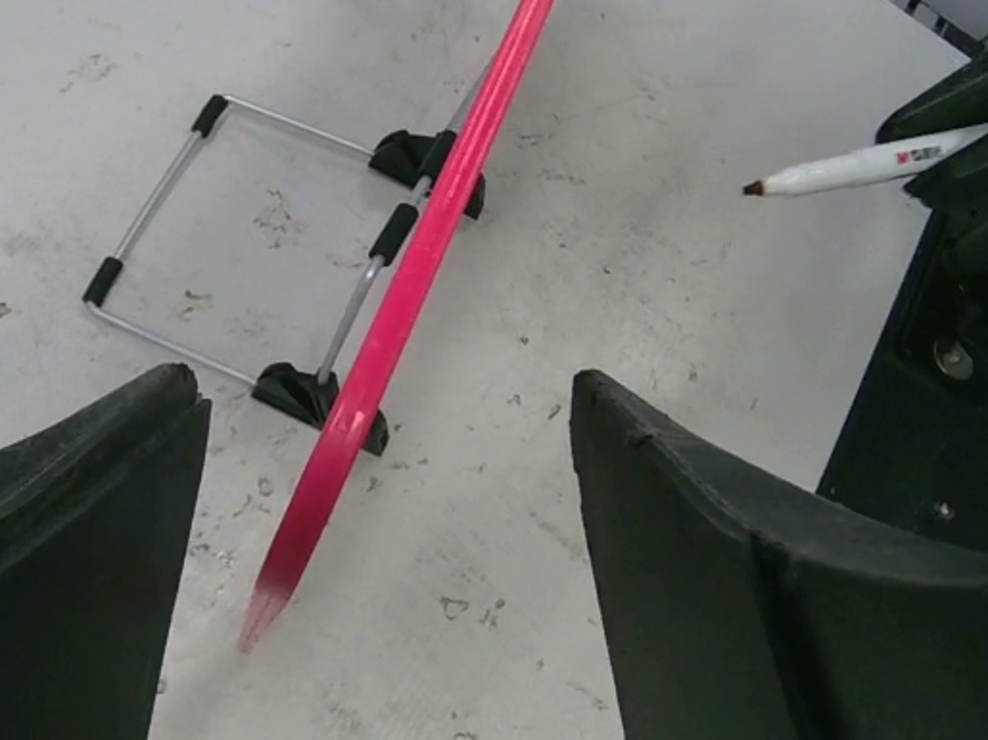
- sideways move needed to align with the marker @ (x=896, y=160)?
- right: 130 mm
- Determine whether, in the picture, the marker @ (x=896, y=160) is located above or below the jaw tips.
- above
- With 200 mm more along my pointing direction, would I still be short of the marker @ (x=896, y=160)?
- no
